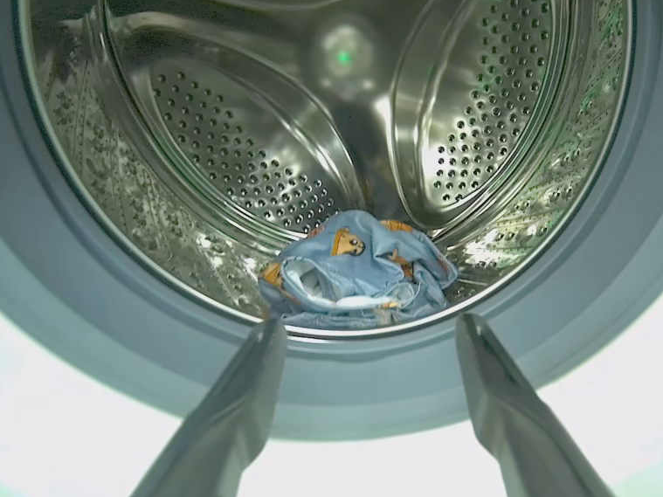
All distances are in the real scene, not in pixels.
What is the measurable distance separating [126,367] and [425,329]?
0.543ft

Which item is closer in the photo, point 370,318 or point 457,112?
point 370,318

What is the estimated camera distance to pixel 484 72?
1.507 feet

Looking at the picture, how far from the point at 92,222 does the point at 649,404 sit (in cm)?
31.4

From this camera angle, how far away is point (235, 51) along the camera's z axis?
455mm

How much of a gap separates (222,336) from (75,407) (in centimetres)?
7.8

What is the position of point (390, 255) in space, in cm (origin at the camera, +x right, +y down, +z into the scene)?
(4.7, 0.6, 33.2)

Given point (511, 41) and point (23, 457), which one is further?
point (511, 41)

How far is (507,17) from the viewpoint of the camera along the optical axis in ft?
1.413

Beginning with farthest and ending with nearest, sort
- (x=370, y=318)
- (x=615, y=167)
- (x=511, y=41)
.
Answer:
(x=511, y=41), (x=370, y=318), (x=615, y=167)

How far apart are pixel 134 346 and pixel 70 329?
0.027m

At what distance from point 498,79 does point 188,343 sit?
0.423 m

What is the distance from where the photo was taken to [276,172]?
520mm

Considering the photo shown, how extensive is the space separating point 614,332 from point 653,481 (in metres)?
0.109

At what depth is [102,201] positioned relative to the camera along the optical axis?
0.843ft

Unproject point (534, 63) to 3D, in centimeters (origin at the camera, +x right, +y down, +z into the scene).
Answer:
(22.2, -20.4, 44.5)

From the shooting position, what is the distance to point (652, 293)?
0.577 ft

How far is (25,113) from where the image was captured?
0.211 meters

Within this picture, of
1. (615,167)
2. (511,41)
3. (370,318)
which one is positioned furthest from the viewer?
(511,41)

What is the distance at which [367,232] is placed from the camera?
1.109 feet

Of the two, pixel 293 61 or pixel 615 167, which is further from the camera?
pixel 293 61

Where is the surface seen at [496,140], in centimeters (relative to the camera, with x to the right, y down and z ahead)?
(19.7, -12.9, 49.1)

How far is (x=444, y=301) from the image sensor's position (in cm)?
28.6
